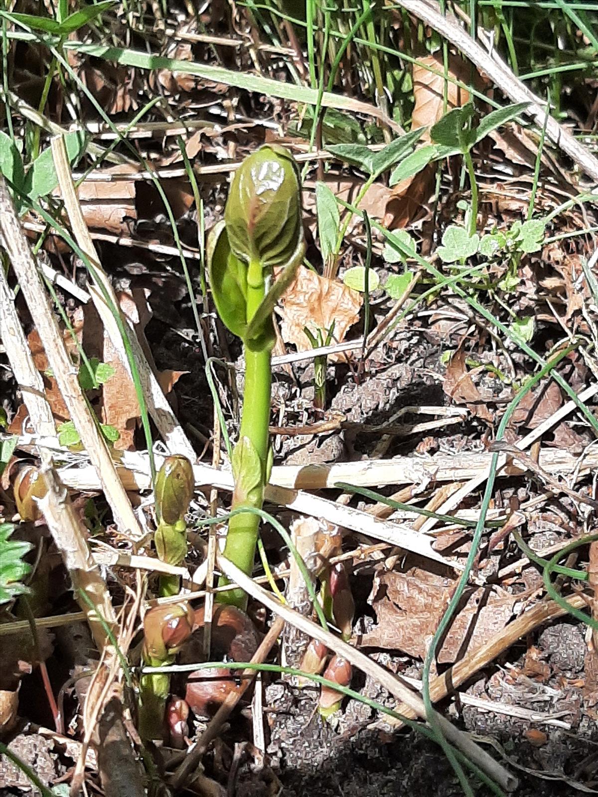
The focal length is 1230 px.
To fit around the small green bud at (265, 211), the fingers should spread 2 cm.
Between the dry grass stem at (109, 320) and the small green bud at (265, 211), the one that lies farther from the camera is the dry grass stem.
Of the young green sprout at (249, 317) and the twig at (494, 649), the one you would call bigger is the young green sprout.
